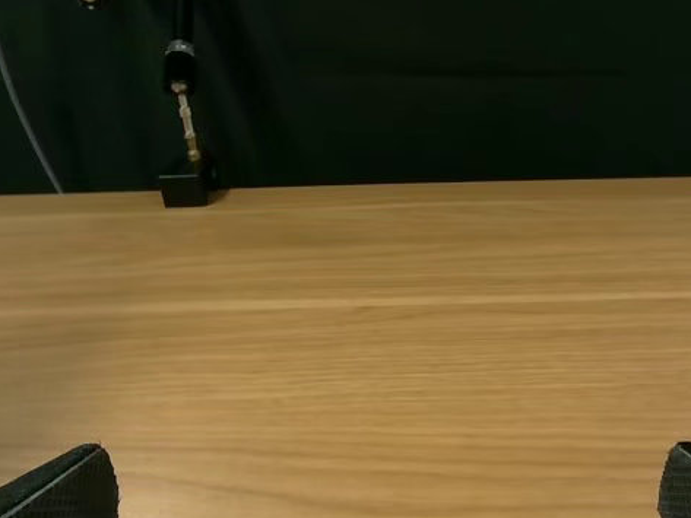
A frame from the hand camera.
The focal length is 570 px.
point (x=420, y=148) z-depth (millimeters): 705
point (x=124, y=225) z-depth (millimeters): 573
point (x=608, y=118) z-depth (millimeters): 659
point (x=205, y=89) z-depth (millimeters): 708
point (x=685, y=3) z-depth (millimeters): 595
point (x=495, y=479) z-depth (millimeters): 273
